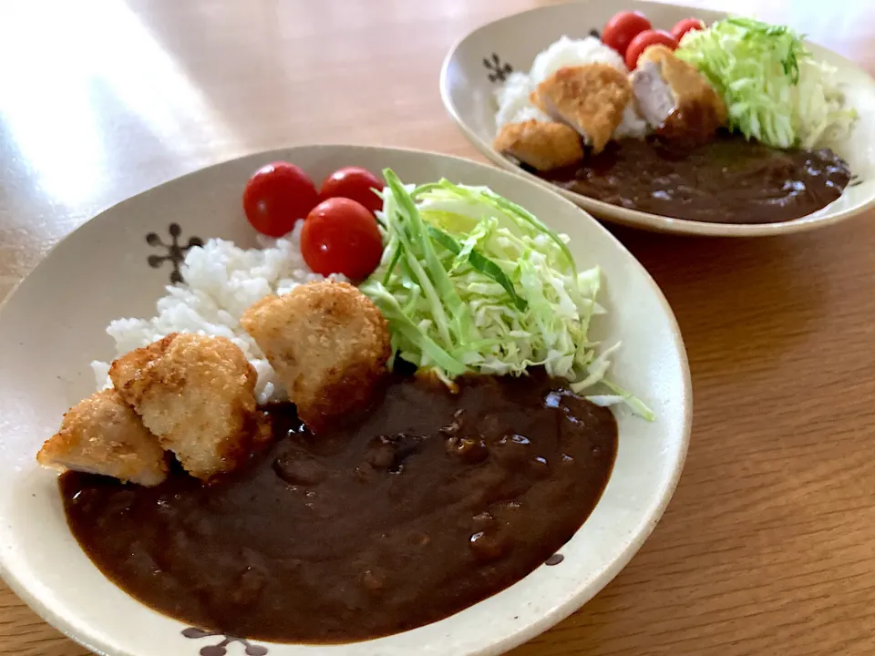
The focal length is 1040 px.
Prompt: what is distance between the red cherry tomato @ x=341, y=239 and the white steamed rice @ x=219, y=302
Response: ~1.8in.

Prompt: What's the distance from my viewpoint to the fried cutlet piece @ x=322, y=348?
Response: ~12.4in.

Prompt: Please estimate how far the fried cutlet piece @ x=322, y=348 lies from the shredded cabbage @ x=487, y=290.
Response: ~2.4in.

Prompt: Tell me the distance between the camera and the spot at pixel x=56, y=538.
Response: ~10.8in.

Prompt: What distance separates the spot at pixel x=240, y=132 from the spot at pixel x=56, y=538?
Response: ~9.1in.

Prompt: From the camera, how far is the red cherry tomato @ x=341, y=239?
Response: ~13.8in.

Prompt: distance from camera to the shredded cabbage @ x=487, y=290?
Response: ~13.5in.

